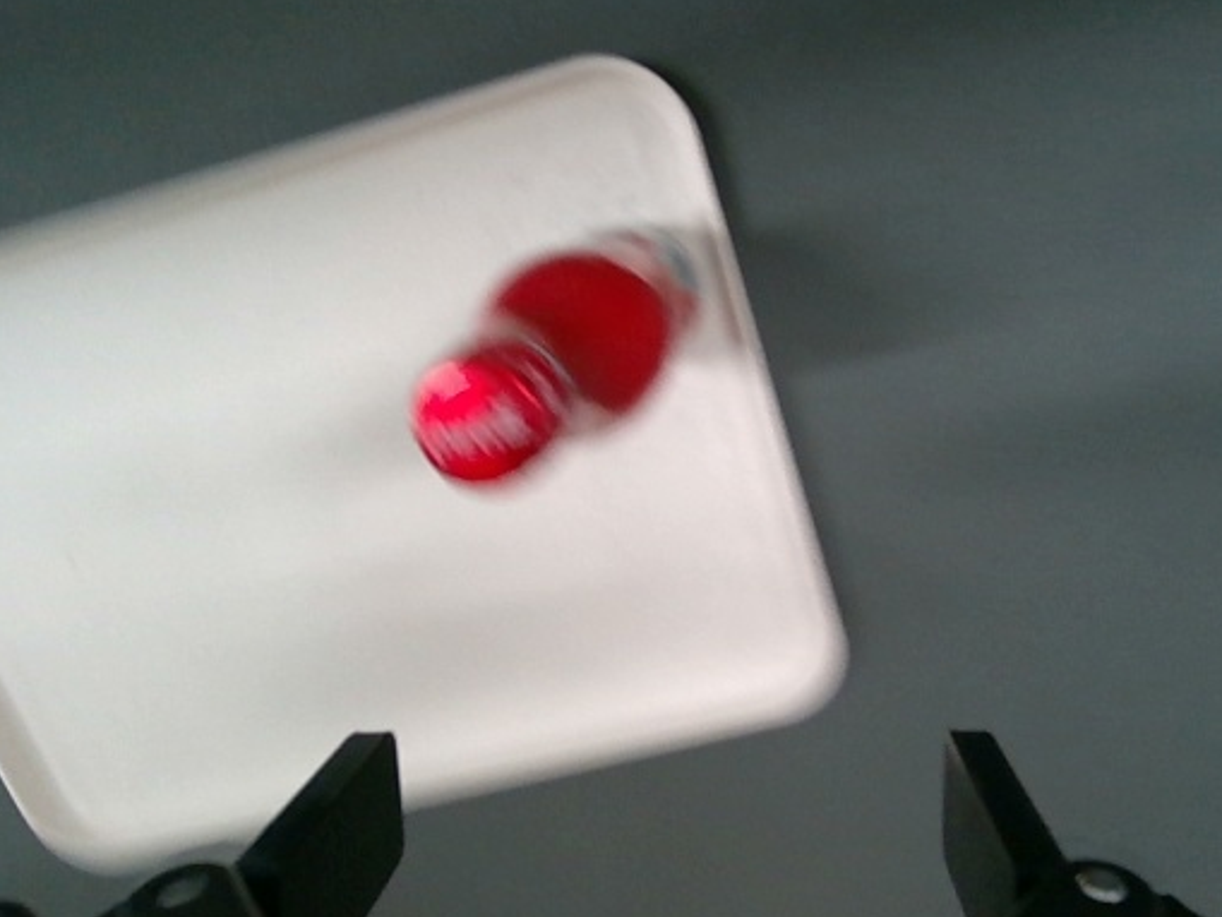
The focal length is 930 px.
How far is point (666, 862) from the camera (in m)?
0.416
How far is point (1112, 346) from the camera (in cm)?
34.4
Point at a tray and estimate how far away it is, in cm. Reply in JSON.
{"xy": [231, 577], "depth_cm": 38.2}
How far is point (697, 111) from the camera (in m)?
0.326
